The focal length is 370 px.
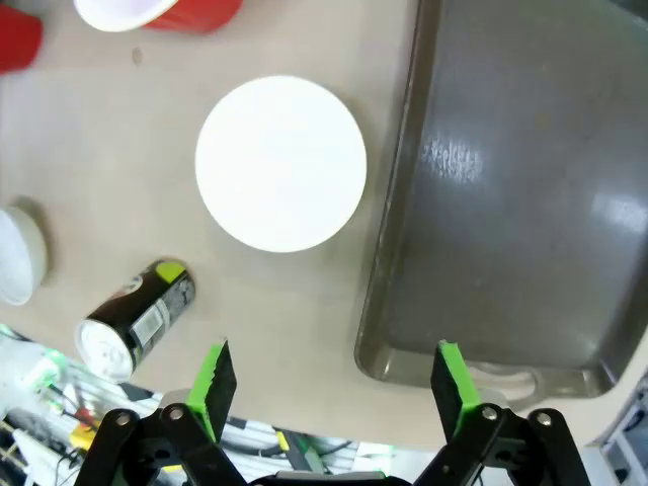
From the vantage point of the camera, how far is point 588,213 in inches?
10.02

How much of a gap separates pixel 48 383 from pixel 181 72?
2.225 feet

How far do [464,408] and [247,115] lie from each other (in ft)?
0.656

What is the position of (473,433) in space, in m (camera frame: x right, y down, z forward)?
(0.038, 0.048, 0.083)

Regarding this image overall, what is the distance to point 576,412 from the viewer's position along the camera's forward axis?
1.074 ft

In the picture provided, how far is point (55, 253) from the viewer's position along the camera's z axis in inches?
12.98

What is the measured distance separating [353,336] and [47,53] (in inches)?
16.63

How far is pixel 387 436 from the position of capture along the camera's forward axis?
36.0 centimetres

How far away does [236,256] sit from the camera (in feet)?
0.999

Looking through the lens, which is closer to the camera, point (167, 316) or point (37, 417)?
point (167, 316)

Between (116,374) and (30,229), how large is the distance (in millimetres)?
211

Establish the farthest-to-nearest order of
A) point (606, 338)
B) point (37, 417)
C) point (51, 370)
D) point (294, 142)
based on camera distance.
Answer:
point (37, 417), point (51, 370), point (606, 338), point (294, 142)

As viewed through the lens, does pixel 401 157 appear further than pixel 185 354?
No

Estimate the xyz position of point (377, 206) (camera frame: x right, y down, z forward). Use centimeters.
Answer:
(3.7, -3.4, 27.6)

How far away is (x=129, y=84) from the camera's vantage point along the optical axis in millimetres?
263

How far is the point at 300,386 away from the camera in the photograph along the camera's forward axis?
345 millimetres

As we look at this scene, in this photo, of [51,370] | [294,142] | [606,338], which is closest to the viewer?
[294,142]

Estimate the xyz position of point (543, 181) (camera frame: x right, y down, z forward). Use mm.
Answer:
(168, -55, 252)

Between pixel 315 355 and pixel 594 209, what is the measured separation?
0.925 ft

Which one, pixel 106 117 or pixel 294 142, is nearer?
pixel 294 142

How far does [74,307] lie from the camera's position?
0.352 metres

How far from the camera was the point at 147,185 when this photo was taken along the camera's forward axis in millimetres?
292

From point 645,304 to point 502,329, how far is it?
16.6 cm
